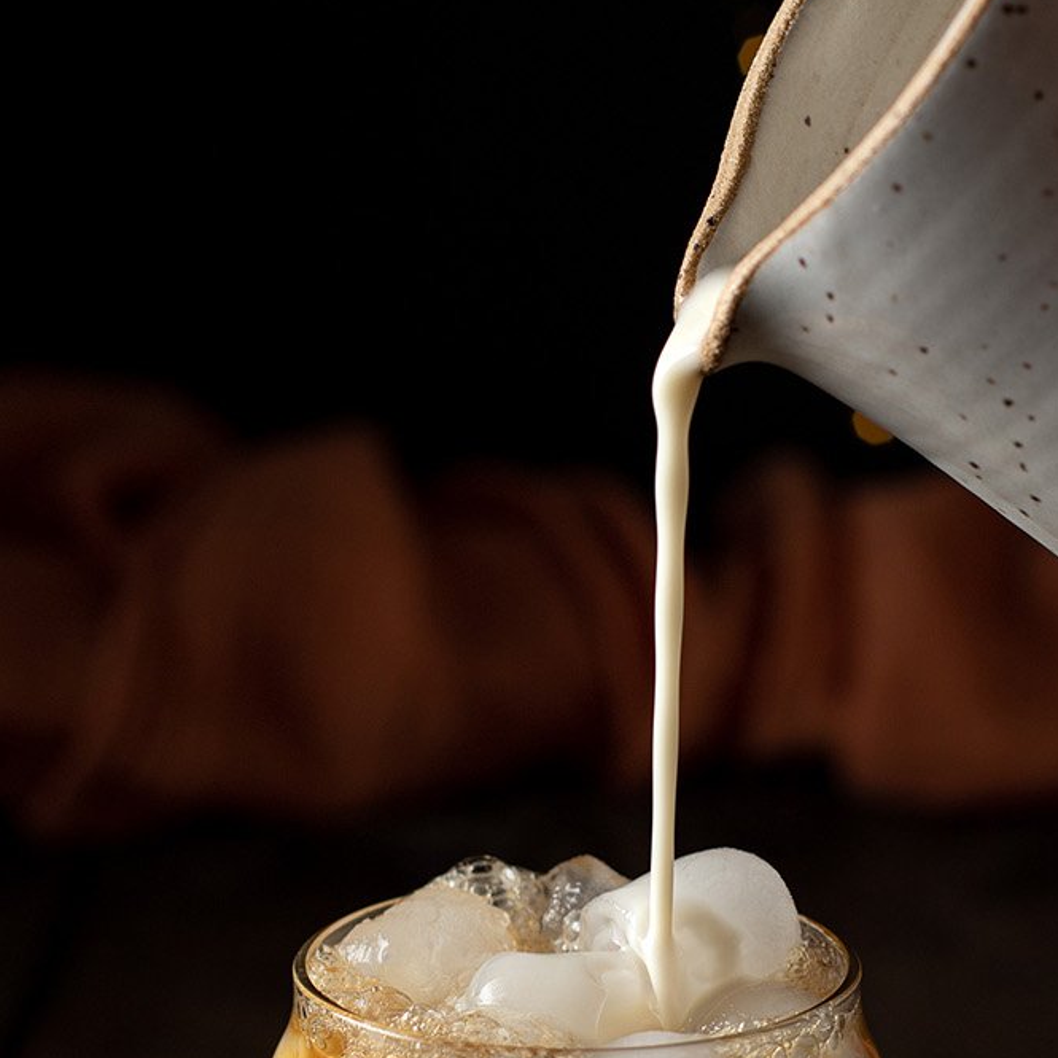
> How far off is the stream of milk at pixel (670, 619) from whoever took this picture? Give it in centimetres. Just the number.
53.1
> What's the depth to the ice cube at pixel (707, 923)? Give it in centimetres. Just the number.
53.8
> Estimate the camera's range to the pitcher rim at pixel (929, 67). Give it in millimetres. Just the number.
490
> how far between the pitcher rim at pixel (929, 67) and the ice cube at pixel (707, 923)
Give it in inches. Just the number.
4.3
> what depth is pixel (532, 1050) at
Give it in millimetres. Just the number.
513
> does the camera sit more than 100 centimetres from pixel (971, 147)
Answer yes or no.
no
